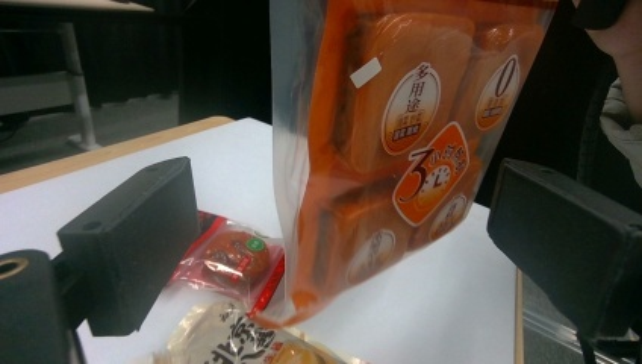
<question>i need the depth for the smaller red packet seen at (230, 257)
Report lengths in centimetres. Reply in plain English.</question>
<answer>The smaller red packet seen at (230, 257) has a depth from the camera of 29.6 cm.</answer>
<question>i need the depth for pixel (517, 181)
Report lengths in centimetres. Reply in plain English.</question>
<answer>Pixel (517, 181) has a depth from the camera of 8.3 cm.</answer>
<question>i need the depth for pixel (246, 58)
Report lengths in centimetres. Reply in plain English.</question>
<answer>Pixel (246, 58) has a depth from the camera of 127.3 cm.</answer>
